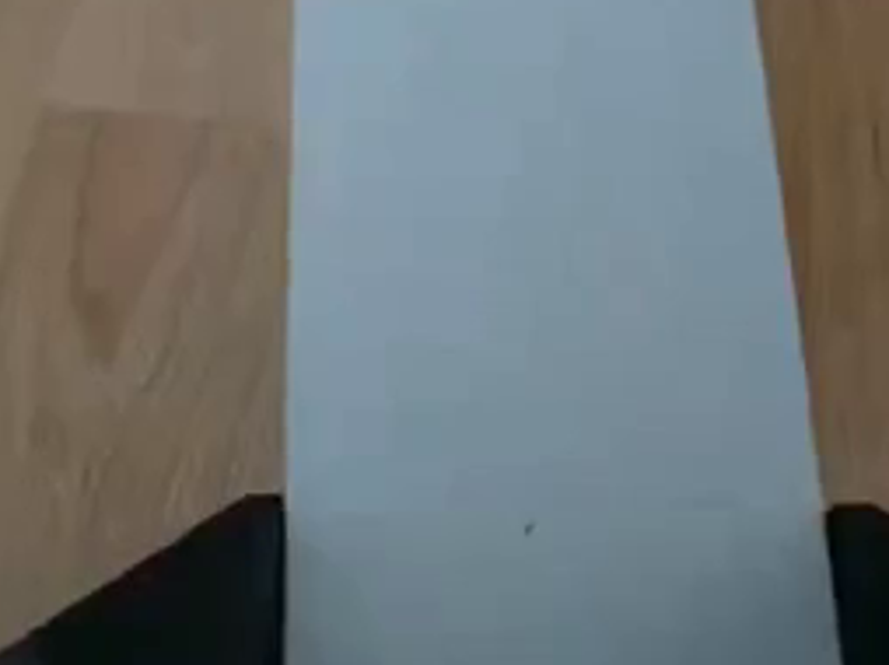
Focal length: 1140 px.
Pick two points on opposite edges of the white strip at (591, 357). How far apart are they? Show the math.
True size ~ 4.8 cm
Opposite edges: (292, 357), (799, 357)
Apparent size = 799 - 292 = 507 px
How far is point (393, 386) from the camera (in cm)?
10.7
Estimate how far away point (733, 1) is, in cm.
12.1
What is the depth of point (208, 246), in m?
0.123
